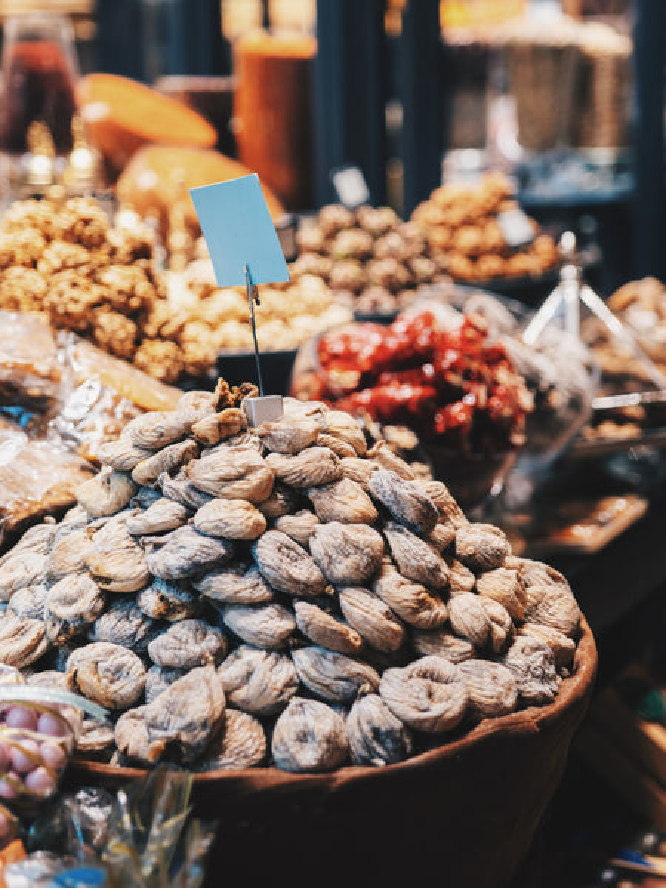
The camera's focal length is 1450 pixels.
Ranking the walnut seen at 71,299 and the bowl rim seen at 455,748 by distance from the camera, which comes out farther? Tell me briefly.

The walnut is the more distant one.

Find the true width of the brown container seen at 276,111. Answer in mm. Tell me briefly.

Best guess: 110mm.

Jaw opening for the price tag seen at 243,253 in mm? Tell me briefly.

About 46mm.

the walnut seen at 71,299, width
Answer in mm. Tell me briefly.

My estimate is 47mm.

